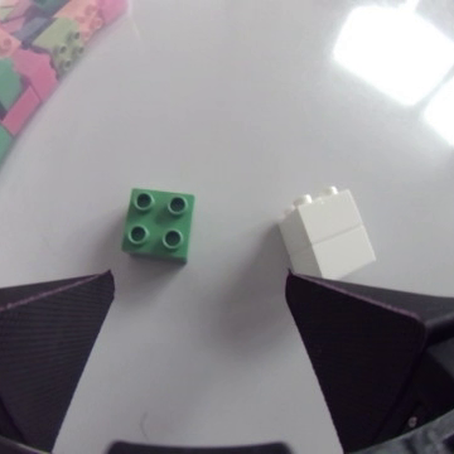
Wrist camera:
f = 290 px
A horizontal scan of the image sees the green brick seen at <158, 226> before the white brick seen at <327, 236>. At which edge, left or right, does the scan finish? right
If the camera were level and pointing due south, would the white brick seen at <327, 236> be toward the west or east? west
